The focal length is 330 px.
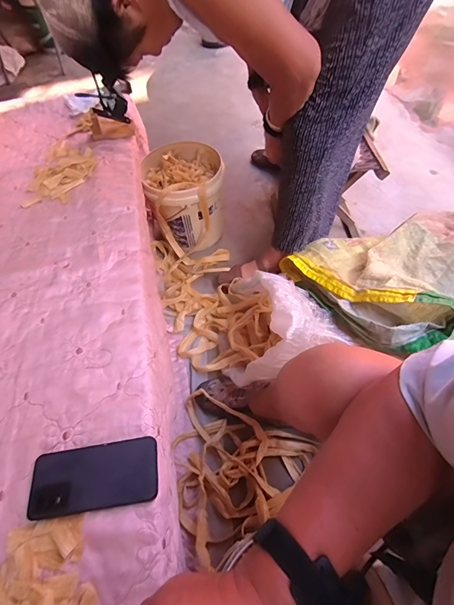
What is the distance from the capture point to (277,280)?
29.34 inches

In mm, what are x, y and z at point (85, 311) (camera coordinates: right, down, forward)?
(-253, 16, 588)

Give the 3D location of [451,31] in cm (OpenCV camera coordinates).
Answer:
(130.9, -158.2, 192.8)

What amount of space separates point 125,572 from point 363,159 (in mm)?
1015

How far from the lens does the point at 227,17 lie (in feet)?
1.815

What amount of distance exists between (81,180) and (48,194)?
0.083 m

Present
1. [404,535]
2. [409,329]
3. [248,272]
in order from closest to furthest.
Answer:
[404,535] < [409,329] < [248,272]

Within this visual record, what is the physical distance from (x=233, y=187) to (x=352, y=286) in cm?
84.9

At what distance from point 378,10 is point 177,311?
0.802m

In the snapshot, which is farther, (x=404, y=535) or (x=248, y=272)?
(x=248, y=272)

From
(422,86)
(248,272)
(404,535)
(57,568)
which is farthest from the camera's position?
(422,86)

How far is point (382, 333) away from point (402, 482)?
0.388 meters

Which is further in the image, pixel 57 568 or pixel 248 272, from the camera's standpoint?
pixel 248 272

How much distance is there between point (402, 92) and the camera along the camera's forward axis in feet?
5.464

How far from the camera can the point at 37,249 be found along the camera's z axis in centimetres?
68.2

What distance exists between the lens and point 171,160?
1.050 metres

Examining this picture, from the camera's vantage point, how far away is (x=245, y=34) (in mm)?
566

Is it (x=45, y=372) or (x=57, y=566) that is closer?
(x=57, y=566)

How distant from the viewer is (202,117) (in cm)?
170.1

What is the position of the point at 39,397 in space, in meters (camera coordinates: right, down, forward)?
(-0.289, 0.145, 0.506)

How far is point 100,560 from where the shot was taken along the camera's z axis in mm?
392

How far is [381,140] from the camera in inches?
56.57

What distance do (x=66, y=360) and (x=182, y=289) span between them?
1.787 ft
